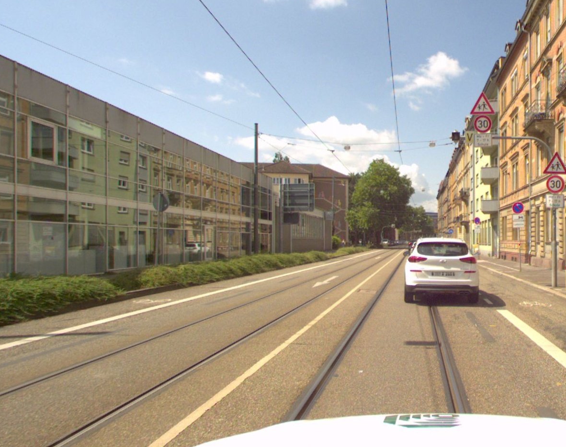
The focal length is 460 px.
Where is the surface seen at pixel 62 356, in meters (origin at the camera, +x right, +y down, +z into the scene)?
(-2.71, 1.75, 7.11)

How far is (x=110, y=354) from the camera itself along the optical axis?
7.15m

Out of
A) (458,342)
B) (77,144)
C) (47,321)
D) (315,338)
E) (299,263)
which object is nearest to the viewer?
(458,342)

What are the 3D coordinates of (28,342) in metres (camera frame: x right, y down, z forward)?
(-3.66, 1.82, 8.44)

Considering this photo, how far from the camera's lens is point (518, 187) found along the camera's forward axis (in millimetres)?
28649

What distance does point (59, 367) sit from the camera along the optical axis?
255 inches

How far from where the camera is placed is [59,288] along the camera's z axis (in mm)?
12121

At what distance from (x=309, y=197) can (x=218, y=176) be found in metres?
11.6

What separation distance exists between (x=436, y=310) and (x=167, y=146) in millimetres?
19929

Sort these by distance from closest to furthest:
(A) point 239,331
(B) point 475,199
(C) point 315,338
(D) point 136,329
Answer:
(C) point 315,338 < (A) point 239,331 < (D) point 136,329 < (B) point 475,199

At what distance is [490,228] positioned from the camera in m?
41.0

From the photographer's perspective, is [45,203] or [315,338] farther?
[45,203]

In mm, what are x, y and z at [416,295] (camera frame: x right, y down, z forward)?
(3213, 1706, 10712)

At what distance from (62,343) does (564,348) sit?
298 inches

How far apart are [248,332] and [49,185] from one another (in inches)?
529

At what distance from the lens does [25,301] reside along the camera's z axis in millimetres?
11110

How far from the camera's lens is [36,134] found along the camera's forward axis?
66.2ft

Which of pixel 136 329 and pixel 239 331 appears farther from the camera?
pixel 136 329

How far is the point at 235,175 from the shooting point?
1404 inches

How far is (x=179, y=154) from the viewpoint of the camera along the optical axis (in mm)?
27928

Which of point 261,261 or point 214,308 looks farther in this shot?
point 261,261

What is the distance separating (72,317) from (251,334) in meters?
4.68

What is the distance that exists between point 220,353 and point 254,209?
32091 mm
